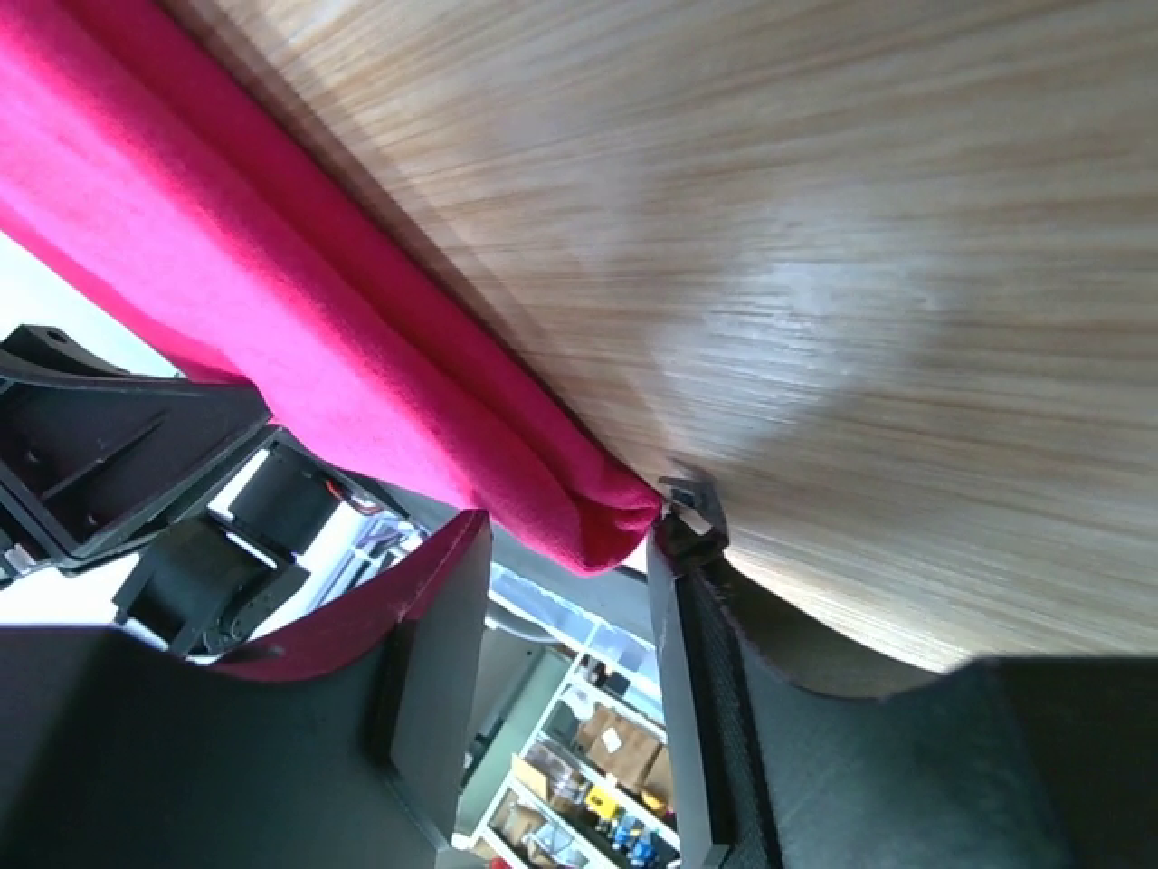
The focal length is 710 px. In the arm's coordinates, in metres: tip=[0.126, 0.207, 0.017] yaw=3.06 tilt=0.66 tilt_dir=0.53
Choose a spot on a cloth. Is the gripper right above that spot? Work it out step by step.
Cloth: at (151, 181)
Going straight down, the gripper lands at: (592, 482)
Offset right in the image ≈ -0.058 m
Offset up in the image ≈ 0.074 m
Image right, in the arm's axes = (cos(yaw), sin(yaw)) = (cos(3.06), sin(3.06)) = (-0.997, 0.082)
Image up, in the arm's axes = (-sin(yaw), cos(yaw)) = (-0.082, -0.997)
Move = offset right × image right + offset up × image up = -0.058 × (-0.997, 0.082) + 0.074 × (-0.082, -0.997) = (0.052, -0.079) m
Goal = tip + move = (0.126, 0.207) + (0.052, -0.079) = (0.178, 0.128) m
Distance to move = √(0.052² + (-0.079)²) = 0.095 m
Lined up (within 0.02 m)? 0.095 ≥ 0.02, so no
